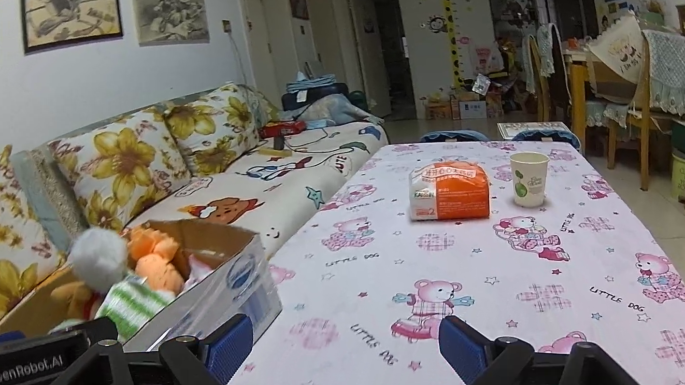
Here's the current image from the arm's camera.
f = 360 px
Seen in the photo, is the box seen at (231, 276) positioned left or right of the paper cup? left
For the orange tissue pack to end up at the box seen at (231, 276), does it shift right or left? left
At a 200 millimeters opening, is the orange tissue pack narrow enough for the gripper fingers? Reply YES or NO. YES
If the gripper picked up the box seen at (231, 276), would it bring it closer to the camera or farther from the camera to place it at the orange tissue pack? farther
